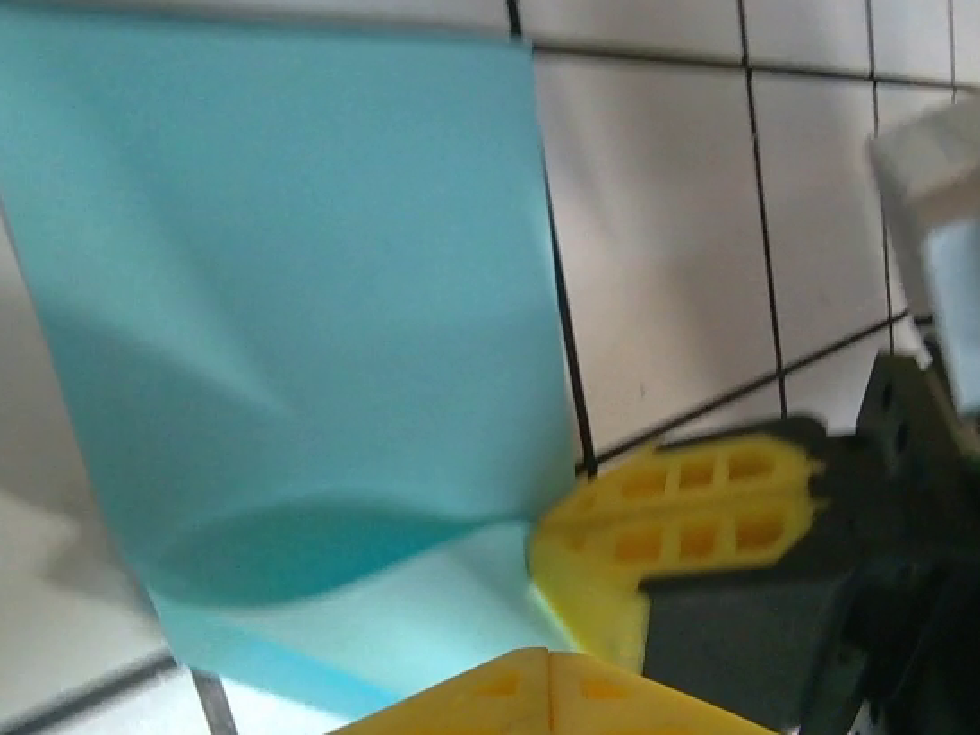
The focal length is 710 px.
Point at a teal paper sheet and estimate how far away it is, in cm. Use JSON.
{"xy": [280, 230], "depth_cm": 12.5}
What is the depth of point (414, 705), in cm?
7.5
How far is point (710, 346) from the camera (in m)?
0.217
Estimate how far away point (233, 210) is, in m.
0.119
